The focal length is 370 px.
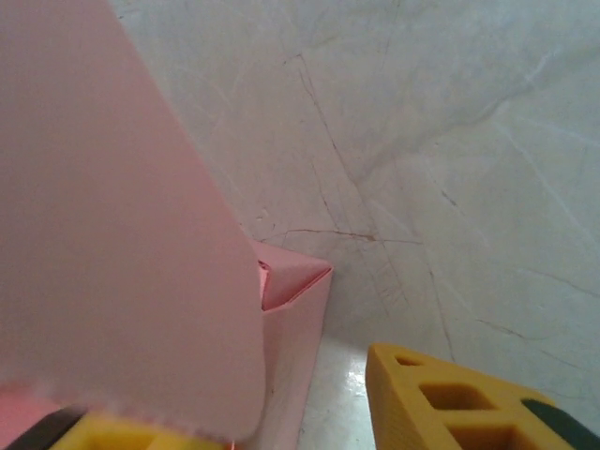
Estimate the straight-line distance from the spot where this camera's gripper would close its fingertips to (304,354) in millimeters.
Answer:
18

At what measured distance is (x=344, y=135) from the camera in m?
0.106

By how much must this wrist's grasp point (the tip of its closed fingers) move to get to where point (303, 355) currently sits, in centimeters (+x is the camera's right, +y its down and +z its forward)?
(0.1, 0.4, 1.8)

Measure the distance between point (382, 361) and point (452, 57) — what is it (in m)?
0.076

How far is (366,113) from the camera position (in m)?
0.103

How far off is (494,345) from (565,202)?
0.039 meters

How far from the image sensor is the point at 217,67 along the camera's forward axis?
0.122 m

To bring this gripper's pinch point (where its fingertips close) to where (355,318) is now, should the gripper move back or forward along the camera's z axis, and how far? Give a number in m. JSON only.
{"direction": "forward", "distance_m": 0.017}

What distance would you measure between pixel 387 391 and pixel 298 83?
0.086m

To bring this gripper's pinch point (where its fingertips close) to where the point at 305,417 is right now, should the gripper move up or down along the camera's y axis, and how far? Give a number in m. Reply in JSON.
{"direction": "down", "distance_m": 0.028}

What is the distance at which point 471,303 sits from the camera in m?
0.096

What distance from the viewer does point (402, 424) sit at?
0.211 feet

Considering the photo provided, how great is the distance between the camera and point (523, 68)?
86 mm

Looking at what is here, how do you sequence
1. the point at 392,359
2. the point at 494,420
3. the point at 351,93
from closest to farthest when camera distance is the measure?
the point at 494,420 → the point at 392,359 → the point at 351,93

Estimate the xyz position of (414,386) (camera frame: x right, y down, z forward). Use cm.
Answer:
(2.2, 3.0, 6.8)

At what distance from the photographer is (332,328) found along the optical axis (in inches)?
4.47

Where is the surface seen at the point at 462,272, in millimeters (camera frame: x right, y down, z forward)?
(44, 12, 96)

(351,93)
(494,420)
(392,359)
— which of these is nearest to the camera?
(494,420)

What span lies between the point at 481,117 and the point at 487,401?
6.5 cm

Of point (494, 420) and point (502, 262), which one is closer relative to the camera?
point (494, 420)

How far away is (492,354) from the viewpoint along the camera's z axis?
95 millimetres

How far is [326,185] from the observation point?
11.0 centimetres

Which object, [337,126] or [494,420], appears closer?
[494,420]

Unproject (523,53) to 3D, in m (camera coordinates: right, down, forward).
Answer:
(0.054, -0.041, 0.086)

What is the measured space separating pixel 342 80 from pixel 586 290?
81 millimetres

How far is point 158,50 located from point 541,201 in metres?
0.130
